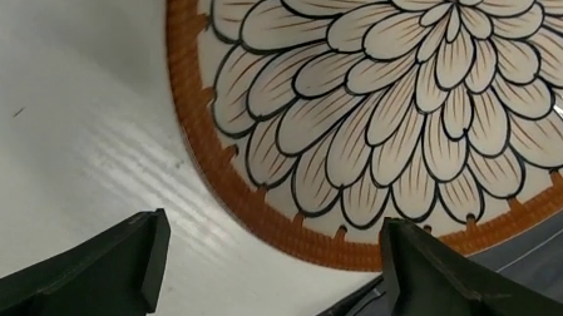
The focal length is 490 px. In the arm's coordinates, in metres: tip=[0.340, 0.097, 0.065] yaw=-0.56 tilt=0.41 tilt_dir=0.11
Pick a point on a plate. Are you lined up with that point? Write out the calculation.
Plate: at (439, 48)
Spot straight below the gripper: (254, 188)
Offset right in the image ≈ 0.077 m
Offset up in the image ≈ 0.032 m
Image right, in the arm's axes = (cos(yaw), sin(yaw)) = (cos(-0.56), sin(-0.56)) = (0.847, -0.531)
Image up, in the arm's axes = (-sin(yaw), cos(yaw)) = (0.531, 0.847)
Move = offset right × image right + offset up × image up = 0.077 × (0.847, -0.531) + 0.032 × (0.531, 0.847) = (0.082, -0.014) m
Target = tip + move = (0.340, 0.097) + (0.082, -0.014) = (0.422, 0.083) m
Distance to move = √(0.082² + (-0.014)²) = 0.083 m
Lined up (within 0.02 m)? 0.083 ≥ 0.02, so no
